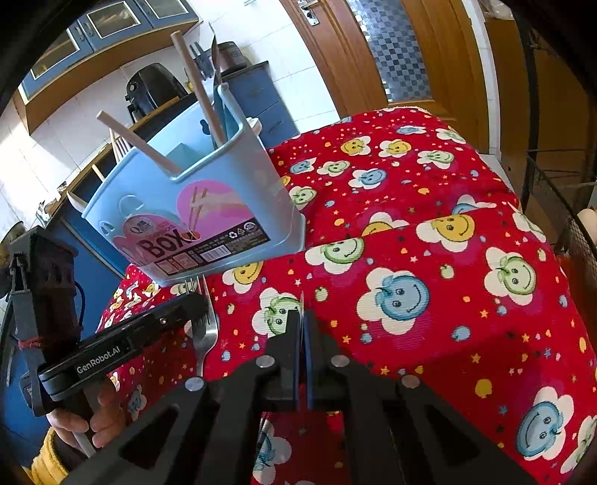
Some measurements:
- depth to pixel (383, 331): 10.6 cm
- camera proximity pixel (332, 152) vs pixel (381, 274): Pixel (381, 274)
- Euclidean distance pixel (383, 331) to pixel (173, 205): 15.2 cm
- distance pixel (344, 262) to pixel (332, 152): 18.9 cm
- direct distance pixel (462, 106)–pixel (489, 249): 123.9 cm
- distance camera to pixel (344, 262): 13.9 cm
